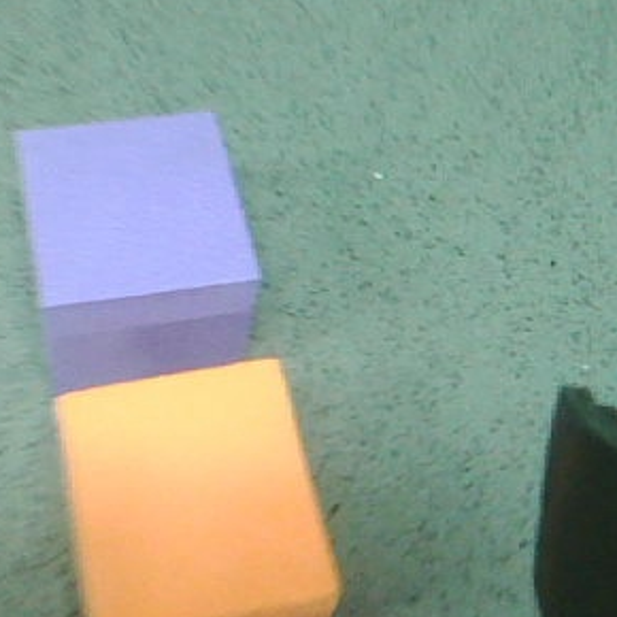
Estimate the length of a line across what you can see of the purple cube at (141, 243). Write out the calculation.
True span ≈ 6.0 cm
Edge pixels: (34, 263), (245, 225)
Span in the image = √((245 − 34)² + (263 − 225)²) = 214 px
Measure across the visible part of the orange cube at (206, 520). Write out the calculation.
True span ≈ 5.9 cm
Edge pixels: (74, 544), (317, 501)
Span in the image = √((317 − 74)² + (544 − 501)²) = 247 px
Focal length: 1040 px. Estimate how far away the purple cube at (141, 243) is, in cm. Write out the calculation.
Depth = focal length × true span ÷ span in the image = 1040 × 6.0 ÷ 214 = 29.2 cm
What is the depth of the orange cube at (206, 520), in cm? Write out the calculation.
Depth = focal length × true span ÷ span in the image = 1040 × 5.9 ÷ 247 = 24.8 cm
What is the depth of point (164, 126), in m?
0.31
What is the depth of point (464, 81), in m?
0.41
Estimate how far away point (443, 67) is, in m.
0.41
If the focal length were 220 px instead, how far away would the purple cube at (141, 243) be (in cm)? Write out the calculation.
Depth = focal length × true span ÷ span in the image = 220 × 6.0 ÷ 214 = 6.2 cm
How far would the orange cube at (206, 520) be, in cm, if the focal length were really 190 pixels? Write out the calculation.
Depth = focal length × true span ÷ span in the image = 190 × 5.9 ÷ 247 = 4.5 cm
